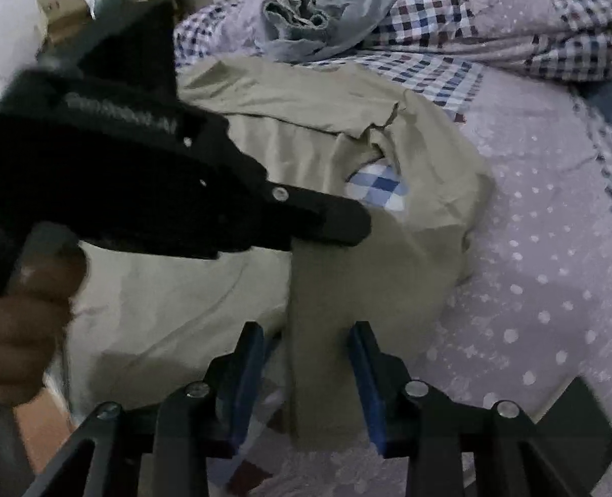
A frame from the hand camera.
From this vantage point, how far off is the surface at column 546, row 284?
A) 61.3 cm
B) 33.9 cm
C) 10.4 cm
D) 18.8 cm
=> D)
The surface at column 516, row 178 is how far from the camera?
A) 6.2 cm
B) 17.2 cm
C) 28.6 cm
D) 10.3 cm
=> C)
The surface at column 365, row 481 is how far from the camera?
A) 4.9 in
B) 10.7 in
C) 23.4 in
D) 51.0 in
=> A)
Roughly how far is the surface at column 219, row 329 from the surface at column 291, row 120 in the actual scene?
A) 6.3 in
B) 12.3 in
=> B)
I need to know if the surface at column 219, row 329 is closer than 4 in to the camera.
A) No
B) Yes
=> A)
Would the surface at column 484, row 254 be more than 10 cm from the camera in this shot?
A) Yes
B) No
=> A)
